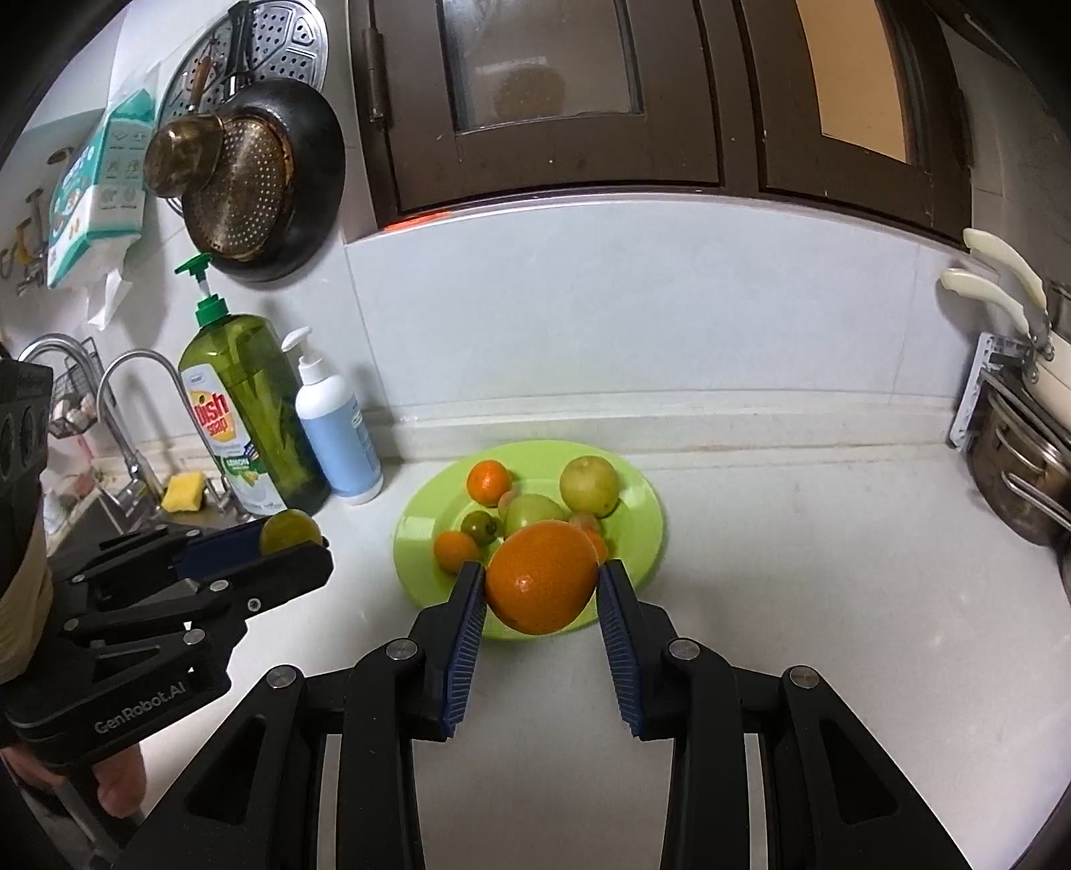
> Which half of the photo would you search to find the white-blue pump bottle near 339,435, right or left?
Left.
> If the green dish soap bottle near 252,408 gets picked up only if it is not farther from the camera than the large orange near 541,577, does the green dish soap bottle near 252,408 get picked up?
No.
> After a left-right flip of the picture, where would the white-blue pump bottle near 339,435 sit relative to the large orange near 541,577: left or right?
Right.
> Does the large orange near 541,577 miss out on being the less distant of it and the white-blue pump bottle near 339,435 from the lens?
No.
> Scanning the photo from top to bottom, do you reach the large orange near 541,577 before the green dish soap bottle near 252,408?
No.
